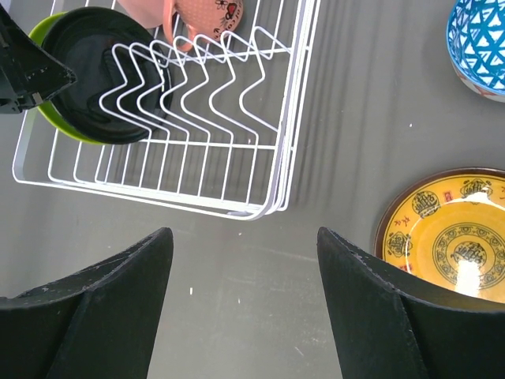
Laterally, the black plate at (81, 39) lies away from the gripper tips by 7.2 inches to the left.
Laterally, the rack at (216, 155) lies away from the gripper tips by 1.5 inches to the left.
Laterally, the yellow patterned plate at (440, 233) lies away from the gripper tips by 6.6 inches to the right.
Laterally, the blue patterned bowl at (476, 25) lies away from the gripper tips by 7.8 inches to the right.
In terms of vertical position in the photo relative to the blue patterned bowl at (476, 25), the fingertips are further down.
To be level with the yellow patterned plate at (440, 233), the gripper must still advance 2.5 inches.
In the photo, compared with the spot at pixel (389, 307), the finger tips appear higher.
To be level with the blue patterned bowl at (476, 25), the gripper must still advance 7.8 inches.
